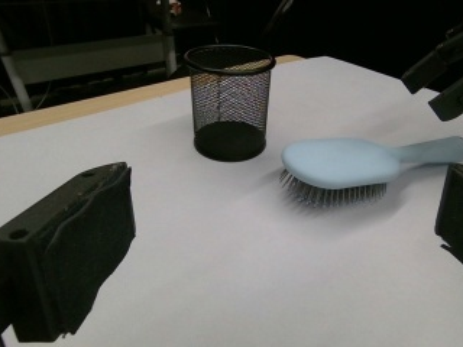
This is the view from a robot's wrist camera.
Pulling a string tight with the cup as the anchor and the handle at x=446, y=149 as the far end, which way does it stretch in the image, right or left?
Right.

With left and right reversed by mistake, which of the handle or the cup would be picked as 'the one on the left'?
The handle.

